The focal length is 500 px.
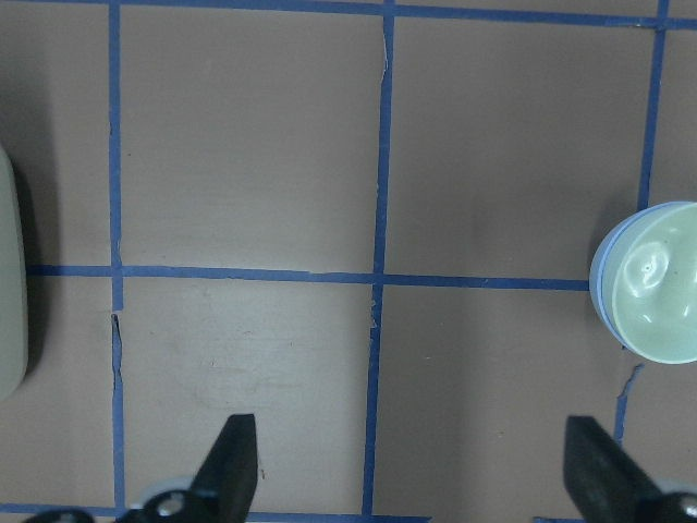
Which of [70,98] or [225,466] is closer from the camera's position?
[225,466]

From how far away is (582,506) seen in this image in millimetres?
133

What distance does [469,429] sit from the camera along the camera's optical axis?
0.491m

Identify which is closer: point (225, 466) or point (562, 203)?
point (225, 466)

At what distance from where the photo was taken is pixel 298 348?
48.0 centimetres

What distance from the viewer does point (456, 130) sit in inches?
18.00

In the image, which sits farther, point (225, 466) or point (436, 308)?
point (436, 308)

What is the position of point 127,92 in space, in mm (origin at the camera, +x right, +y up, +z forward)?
(-200, 154, 451)

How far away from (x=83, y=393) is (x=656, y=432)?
0.557 metres

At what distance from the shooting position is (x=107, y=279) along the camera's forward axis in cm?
47.1

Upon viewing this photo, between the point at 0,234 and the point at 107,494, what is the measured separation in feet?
0.877

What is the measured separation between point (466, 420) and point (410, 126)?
0.930 ft

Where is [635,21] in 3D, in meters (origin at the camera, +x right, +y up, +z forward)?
(0.253, 0.216, 0.447)

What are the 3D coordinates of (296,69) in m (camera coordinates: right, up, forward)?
(-0.049, 0.173, 0.450)

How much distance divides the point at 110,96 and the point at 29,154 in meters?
0.091

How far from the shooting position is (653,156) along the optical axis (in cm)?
46.2

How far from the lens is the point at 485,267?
0.472m

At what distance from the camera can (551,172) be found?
46.2 centimetres

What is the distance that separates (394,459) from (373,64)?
37.2 centimetres

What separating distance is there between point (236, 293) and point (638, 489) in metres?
0.402

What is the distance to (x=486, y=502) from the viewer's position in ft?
1.641
